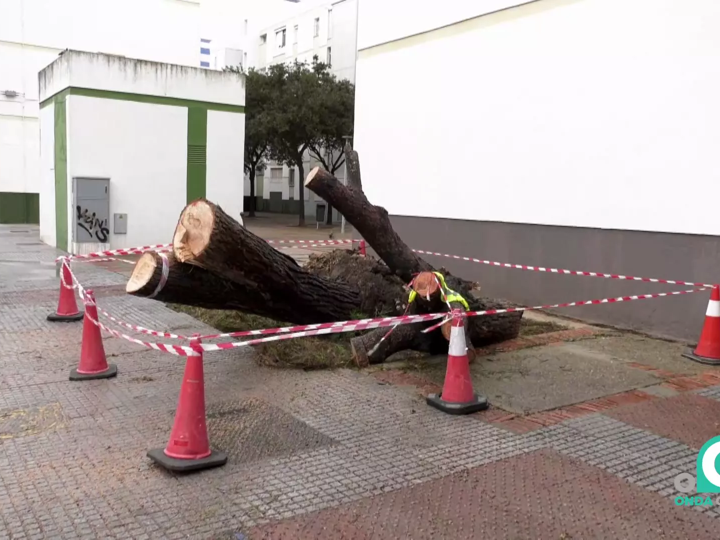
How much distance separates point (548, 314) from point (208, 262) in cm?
573

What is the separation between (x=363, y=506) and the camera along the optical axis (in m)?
3.59

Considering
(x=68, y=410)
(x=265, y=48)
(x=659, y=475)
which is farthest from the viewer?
(x=265, y=48)

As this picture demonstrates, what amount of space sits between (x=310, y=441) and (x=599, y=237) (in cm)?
571

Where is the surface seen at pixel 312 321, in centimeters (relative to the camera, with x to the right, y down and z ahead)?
(-48, 52, 662)

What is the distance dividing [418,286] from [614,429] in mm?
2114

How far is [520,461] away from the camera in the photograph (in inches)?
167

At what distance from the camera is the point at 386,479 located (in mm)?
3932

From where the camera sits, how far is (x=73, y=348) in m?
6.86

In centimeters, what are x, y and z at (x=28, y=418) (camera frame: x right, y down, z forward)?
(-244, 109, 481)

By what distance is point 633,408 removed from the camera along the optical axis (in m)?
5.32

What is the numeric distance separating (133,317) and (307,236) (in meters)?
18.1

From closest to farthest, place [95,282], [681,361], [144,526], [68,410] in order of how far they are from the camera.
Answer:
[144,526] < [68,410] < [681,361] < [95,282]

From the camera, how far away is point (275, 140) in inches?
1210

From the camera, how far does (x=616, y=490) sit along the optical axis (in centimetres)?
387

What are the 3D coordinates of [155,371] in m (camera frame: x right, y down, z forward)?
(-1.88, 0.94, 6.05)

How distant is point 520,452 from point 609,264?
4906 millimetres

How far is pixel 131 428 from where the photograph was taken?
15.2 ft

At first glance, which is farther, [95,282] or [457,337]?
[95,282]

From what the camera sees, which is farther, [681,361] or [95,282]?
[95,282]

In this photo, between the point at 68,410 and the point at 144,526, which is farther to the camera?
the point at 68,410

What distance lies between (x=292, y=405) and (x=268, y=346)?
4.92 feet

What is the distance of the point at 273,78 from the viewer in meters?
31.2
